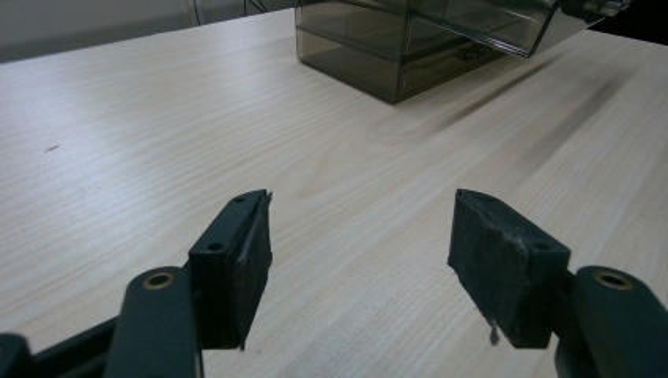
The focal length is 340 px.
How far is the surface at (271,19) from where the picture was taken? In mm, please. Answer: 534 millimetres
What is the depth value of the surface at (111,164)? In mm, please. Answer: 232 millimetres
nearer the camera? the surface at (612,115) or the surface at (664,192) Answer: the surface at (664,192)
From where this photo was taken, how far away is the surface at (342,306)? In mm, please. Answer: 158 millimetres
For this image, determine the depth of the surface at (393,210). In mm, please. Answer: 209 millimetres
